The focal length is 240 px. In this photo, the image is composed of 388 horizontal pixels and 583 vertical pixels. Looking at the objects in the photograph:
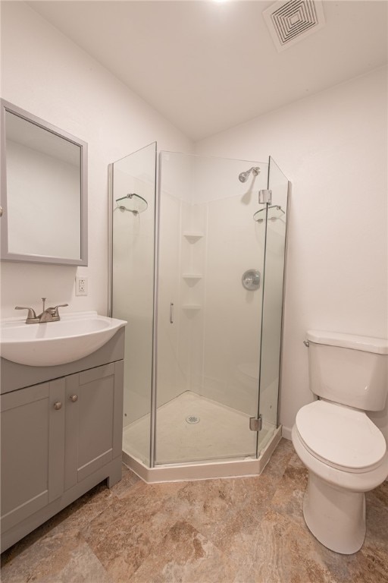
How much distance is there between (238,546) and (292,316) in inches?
51.0

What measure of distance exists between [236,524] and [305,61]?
8.24 feet

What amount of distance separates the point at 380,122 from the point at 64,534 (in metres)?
2.72

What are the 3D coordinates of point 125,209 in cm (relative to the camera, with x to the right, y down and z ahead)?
(-45, -53, 155)

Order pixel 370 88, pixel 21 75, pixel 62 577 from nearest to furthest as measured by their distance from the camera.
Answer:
1. pixel 62 577
2. pixel 21 75
3. pixel 370 88

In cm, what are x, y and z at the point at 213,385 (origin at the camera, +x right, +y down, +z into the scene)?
(16, 79, 200)

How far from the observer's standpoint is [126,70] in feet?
4.95

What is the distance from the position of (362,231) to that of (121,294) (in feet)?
5.23

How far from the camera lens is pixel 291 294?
1.76m

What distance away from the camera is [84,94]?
141 cm

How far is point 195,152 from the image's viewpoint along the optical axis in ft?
7.43

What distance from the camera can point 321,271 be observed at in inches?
64.1

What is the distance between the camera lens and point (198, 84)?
5.23 feet

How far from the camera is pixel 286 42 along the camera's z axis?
129cm

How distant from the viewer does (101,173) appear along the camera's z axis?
1.53 m

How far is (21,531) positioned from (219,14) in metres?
2.49

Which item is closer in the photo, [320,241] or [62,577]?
[62,577]

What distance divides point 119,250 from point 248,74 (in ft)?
4.57

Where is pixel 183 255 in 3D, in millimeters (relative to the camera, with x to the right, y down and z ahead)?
(-89, -292, 1918)

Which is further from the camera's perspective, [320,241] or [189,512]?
[320,241]

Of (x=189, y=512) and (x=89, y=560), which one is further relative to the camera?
(x=189, y=512)

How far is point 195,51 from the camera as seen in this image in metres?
1.36

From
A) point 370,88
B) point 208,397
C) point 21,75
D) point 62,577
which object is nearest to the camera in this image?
point 62,577
